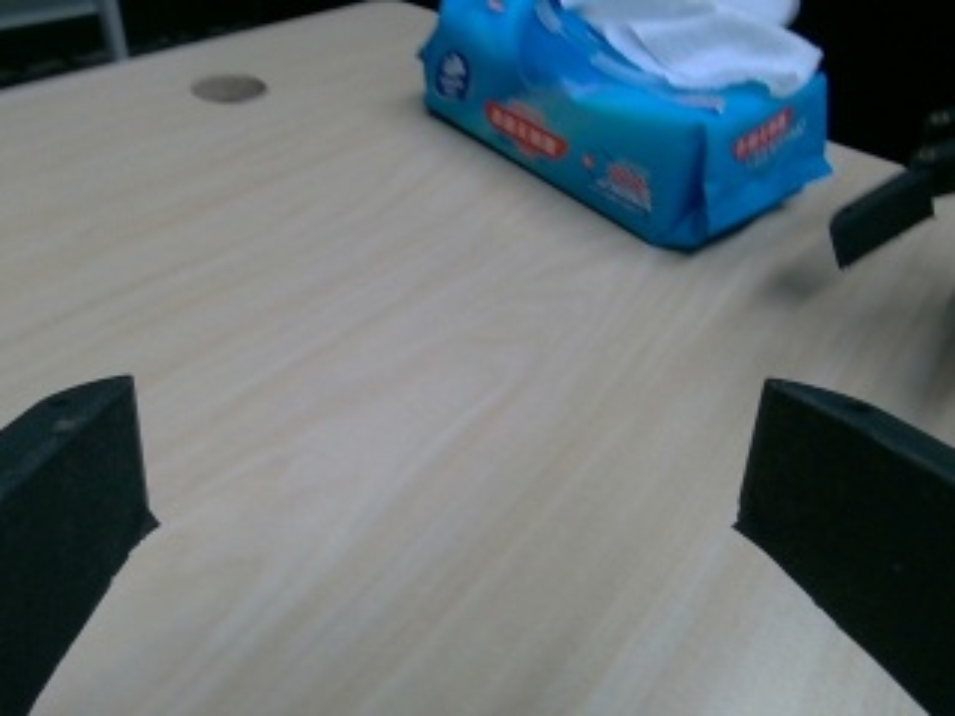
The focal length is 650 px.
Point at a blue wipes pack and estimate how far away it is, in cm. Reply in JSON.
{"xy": [681, 159], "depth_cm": 28.7}
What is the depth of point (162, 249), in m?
0.295
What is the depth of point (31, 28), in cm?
204.8
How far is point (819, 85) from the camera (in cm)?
31.7
